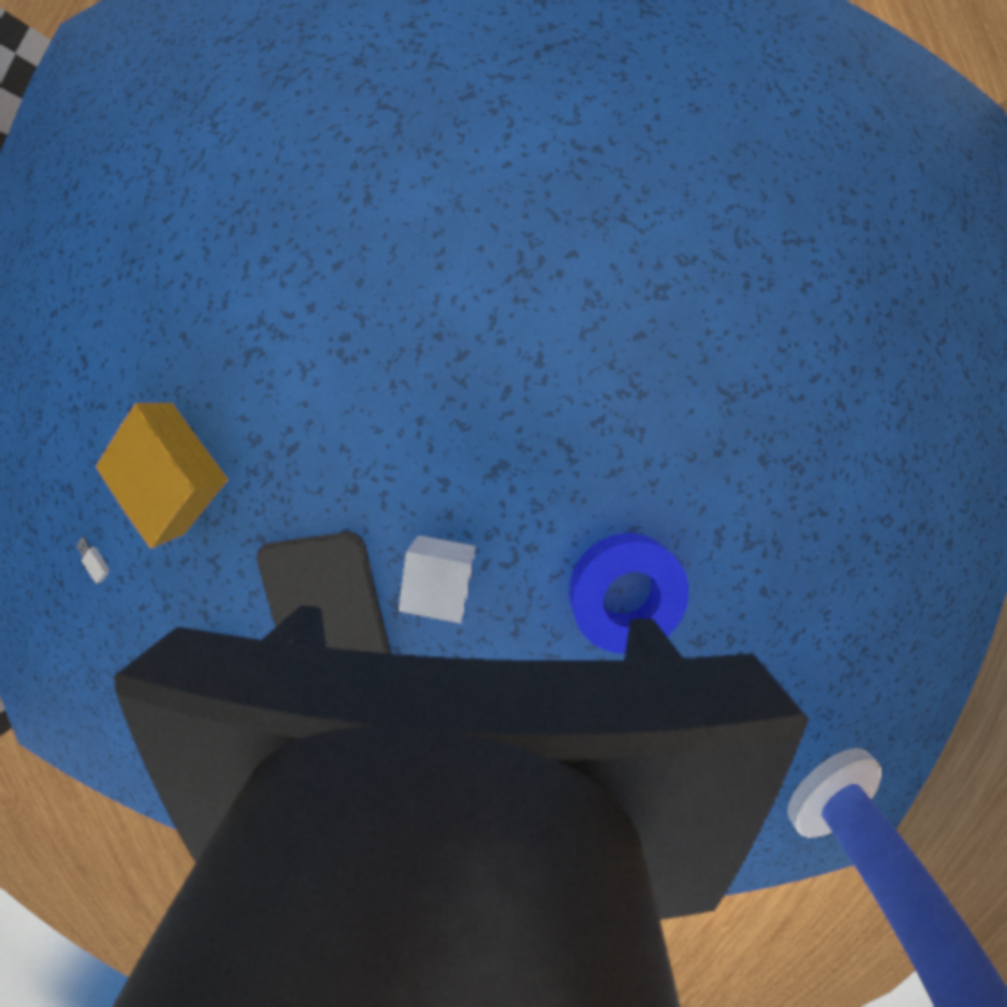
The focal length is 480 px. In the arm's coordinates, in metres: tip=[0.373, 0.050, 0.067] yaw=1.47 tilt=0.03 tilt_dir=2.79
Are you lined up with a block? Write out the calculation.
Block: at (159, 472)
Spot straight below the gripper: (489, 534)
Error right in the image ≈ -0.181 m
Error up in the image ≈ 0.037 m
Image right, in the arm's axes = (cos(yaw), sin(yaw)) = (cos(1.47), sin(1.47)) = (0.101, 0.995)
Image up, in the arm's axes = (-sin(yaw), cos(yaw)) = (-0.995, 0.101)
Move = error right × image right + error up × image up = -0.181 × (0.101, 0.995) + 0.037 × (-0.995, 0.101) = (-0.055, -0.176) m
Target = tip + move = (0.373, 0.050) + (-0.055, -0.176) = (0.318, -0.126) m
Distance to move = √((-0.055)² + (-0.176)²) = 0.184 m
Lined up (within 0.02 m)? 0.184 ≥ 0.02, so no
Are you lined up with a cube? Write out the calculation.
Cube: at (436, 578)
Spot straight below the gripper: (489, 534)
Error right in the image ≈ -0.024 m
Error up in the image ≈ -0.014 m
Image right, in the arm's axes = (cos(yaw), sin(yaw)) = (cos(1.47), sin(1.47)) = (0.101, 0.995)
Image up, in the arm's axes = (-sin(yaw), cos(yaw)) = (-0.995, 0.101)
Move = error right × image right + error up × image up = -0.024 × (0.101, 0.995) + (-0.014) × (-0.995, 0.101) = (0.012, -0.025) m
Target = tip + move = (0.373, 0.050) + (0.012, -0.025) = (0.385, 0.025) m
Distance to move = √(0.012² + (-0.025)²) = 0.028 m
Lined up (within 0.02 m)? 0.028 ≥ 0.02, so no
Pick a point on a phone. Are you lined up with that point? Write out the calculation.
Phone: at (328, 585)
Spot straight below the gripper: (489, 534)
Error right in the image ≈ -0.090 m
Error up in the image ≈ -0.031 m
Image right, in the arm's axes = (cos(yaw), sin(yaw)) = (cos(1.47), sin(1.47)) = (0.101, 0.995)
Image up, in the arm's axes = (-sin(yaw), cos(yaw)) = (-0.995, 0.101)
Move = error right × image right + error up × image up = -0.090 × (0.101, 0.995) + (-0.031) × (-0.995, 0.101) = (0.022, -0.093) m
Target = tip + move = (0.373, 0.050) + (0.022, -0.093) = (0.395, -0.043) m
Distance to move = √(0.022² + (-0.093)²) = 0.096 m
Lined up (within 0.02 m)? 0.096 ≥ 0.02, so no
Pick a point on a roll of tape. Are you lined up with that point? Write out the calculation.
Roll of tape: at (614, 563)
Spot straight below the gripper: (489, 534)
Error right in the image ≈ 0.065 m
Error up in the image ≈ -0.009 m
Image right, in the arm's axes = (cos(yaw), sin(yaw)) = (cos(1.47), sin(1.47)) = (0.101, 0.995)
Image up, in the arm's axes = (-sin(yaw), cos(yaw)) = (-0.995, 0.101)
Move = error right × image right + error up × image up = 0.065 × (0.101, 0.995) + (-0.009) × (-0.995, 0.101) = (0.016, 0.064) m
Target = tip + move = (0.373, 0.050) + (0.016, 0.064) = (0.389, 0.114) m
Distance to move = √(0.016² + 0.064²) = 0.066 m
Lined up (within 0.02 m)? 0.066 ≥ 0.02, so no
